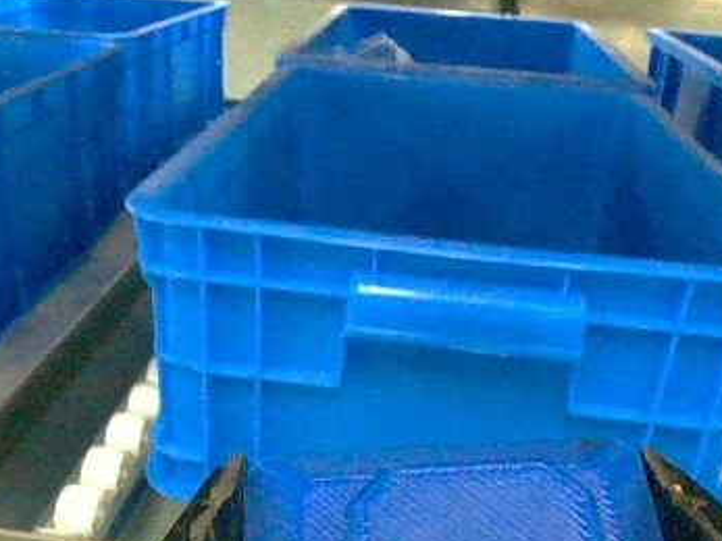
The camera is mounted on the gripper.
- Distance of the surface at (429, 329) from the lens?
- ~356 millimetres
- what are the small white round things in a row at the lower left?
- they look like the rollers or wheels of a conveyor or flow rack.
- What's the spatial distance between the surface at (19, 229) and the blue bin at pixel (475, 277)?
- ~379 millimetres
- nearer the camera? the blue bin at pixel (475, 277) or the surface at (685, 169)
- the blue bin at pixel (475, 277)
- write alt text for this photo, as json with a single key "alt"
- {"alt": "blurry close view of open blue plastic crates, with a blue object between gripper fingers at the bottom edge"}
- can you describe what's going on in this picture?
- a gripper's fingers are at the bottom edge, with a blue object between them. in front of it is an open blue plastic crate, with more blue crates behind it and off to the sides. the picture is a bit blurry and grainy.
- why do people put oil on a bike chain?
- oil cuts down friction and wear and helps keep the chain from rusting.
- Can you estimate how far the surface at (269, 127) is from the surface at (352, 383)?
- ~312 millimetres
